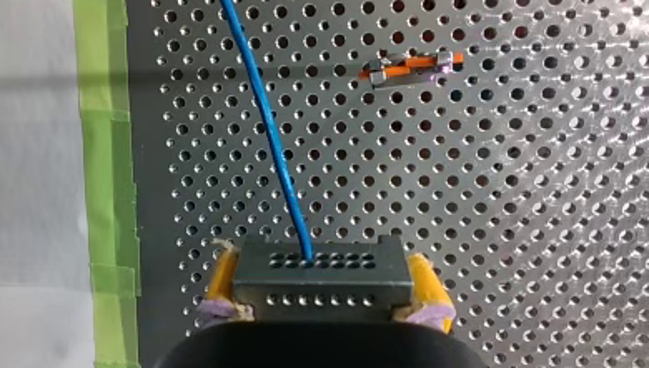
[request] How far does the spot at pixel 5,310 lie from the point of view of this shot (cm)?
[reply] 44.1 centimeters.
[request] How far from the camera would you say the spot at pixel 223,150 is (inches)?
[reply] 14.8 inches.
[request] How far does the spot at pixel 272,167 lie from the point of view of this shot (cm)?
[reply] 37.6 centimeters.
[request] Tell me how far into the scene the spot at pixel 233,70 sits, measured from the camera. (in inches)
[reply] 14.5 inches.
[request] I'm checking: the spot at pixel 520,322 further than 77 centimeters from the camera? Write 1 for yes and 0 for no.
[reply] 0
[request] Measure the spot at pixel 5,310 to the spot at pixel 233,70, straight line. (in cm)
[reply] 30.2 centimeters.
